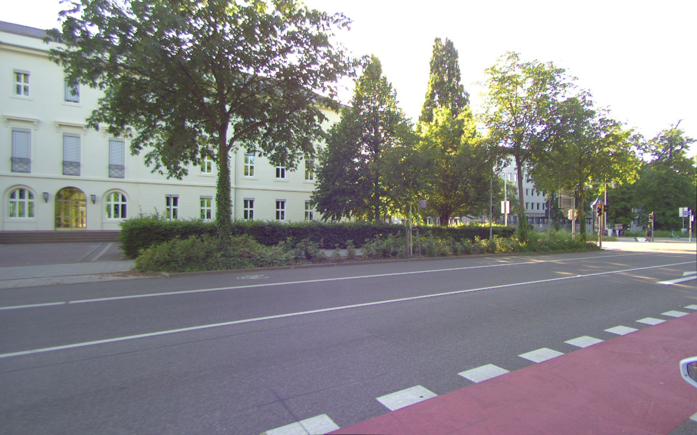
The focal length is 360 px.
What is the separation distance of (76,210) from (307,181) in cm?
1886

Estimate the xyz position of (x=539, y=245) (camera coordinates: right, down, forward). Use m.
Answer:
(11.21, 1.48, 21.23)

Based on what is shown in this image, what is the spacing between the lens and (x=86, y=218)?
26.9 meters

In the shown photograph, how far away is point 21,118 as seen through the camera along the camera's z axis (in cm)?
2500

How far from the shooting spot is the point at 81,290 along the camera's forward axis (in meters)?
7.98

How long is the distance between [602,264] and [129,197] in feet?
101

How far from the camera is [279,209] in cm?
3491

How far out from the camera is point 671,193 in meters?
55.2

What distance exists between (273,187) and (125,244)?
19305 millimetres

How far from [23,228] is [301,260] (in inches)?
890

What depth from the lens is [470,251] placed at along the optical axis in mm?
18392

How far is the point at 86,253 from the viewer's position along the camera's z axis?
53.9ft

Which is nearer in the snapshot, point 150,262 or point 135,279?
point 135,279

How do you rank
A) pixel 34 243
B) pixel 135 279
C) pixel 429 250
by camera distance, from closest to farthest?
pixel 135 279 → pixel 429 250 → pixel 34 243

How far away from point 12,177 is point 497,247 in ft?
106

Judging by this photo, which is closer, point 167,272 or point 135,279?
point 135,279

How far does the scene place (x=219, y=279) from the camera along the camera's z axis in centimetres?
948

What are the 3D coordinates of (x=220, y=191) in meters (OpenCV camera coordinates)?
(-4.55, -0.96, 12.47)

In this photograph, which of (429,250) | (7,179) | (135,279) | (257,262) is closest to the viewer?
(135,279)

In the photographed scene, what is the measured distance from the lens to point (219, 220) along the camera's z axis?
1250 cm

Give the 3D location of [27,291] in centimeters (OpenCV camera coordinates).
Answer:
(-705, 150, 779)

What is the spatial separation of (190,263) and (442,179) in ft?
68.3

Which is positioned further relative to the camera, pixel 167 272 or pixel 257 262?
pixel 257 262
